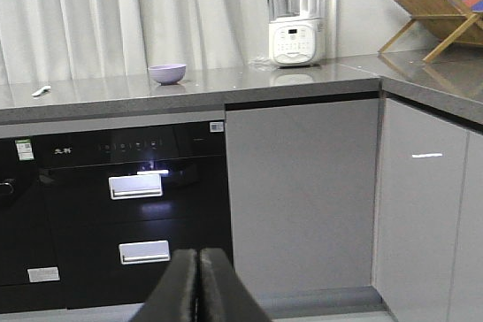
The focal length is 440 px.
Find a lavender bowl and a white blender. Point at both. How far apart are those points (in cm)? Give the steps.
Lavender bowl: at (166, 72), depth ≈ 146.0 cm
White blender: at (297, 22), depth ≈ 157.7 cm
Difference in the image plane ≈ 50.5 cm
Depth difference = 157.7 − 146.0 = 11.7 cm
Total distance = √(difference in the image plane² + depth difference²) = √(50.5² + 11.7²) = 51.8 cm
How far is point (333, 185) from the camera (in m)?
1.392
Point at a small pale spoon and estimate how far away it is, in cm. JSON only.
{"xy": [42, 91], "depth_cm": 153.1}
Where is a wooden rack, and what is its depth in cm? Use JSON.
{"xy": [430, 10], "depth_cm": 154.9}
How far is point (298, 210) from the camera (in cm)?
142.1
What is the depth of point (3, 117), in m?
1.303
